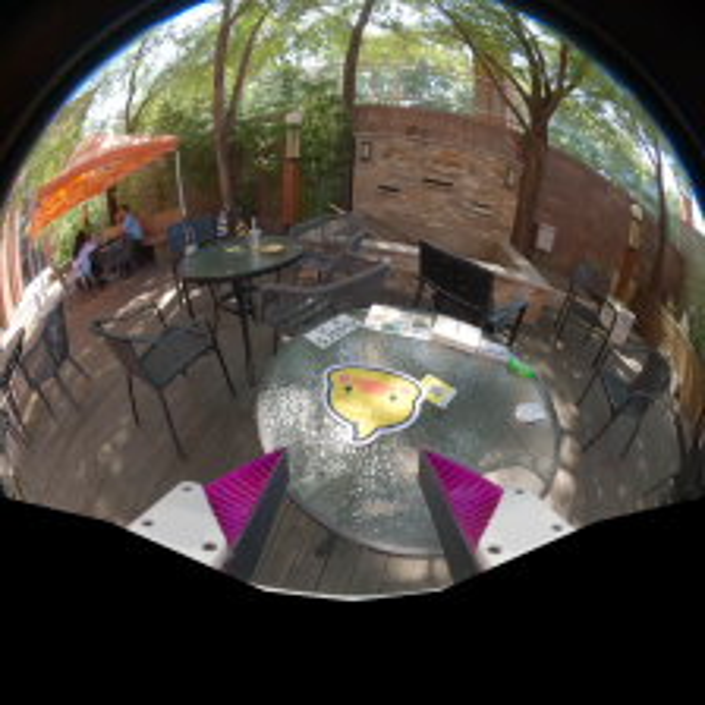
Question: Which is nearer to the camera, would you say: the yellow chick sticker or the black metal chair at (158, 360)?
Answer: Going with the yellow chick sticker.

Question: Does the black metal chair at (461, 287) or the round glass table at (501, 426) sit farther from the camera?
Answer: My answer is the black metal chair.

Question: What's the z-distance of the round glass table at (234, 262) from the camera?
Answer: 133.0 cm.

